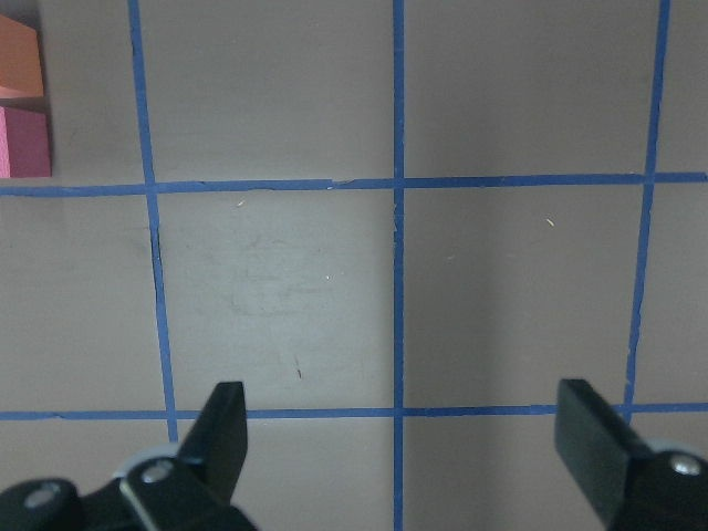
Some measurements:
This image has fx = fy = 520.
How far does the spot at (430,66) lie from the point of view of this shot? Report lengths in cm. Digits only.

47.8

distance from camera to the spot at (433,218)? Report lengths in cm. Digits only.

50.6

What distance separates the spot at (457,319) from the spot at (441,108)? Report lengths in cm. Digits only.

20.7

